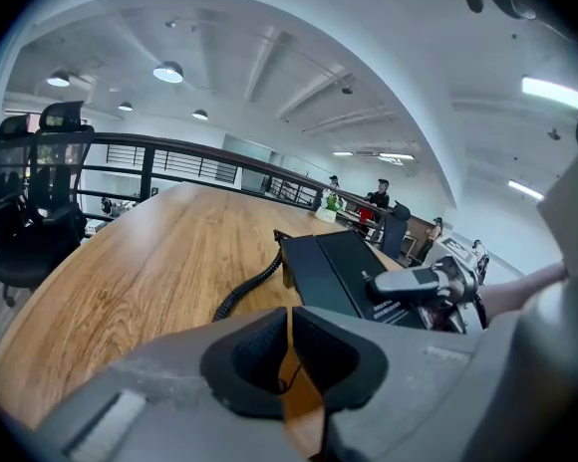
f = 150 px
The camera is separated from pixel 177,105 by 3.04 metres.
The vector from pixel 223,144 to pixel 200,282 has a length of 5.85 metres.
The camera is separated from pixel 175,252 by 0.23 metres.
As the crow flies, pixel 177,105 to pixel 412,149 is 6.86 metres.
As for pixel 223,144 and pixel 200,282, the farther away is pixel 223,144.
